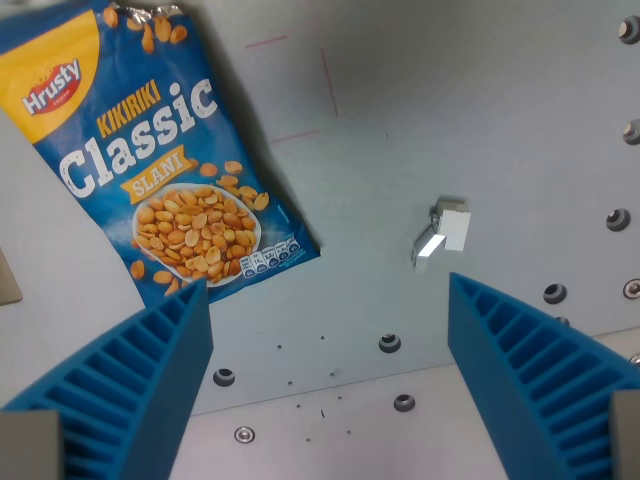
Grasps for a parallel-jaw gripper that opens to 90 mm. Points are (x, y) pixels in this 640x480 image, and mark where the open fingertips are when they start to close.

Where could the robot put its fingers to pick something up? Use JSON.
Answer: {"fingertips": [[410, 224], [469, 247]]}

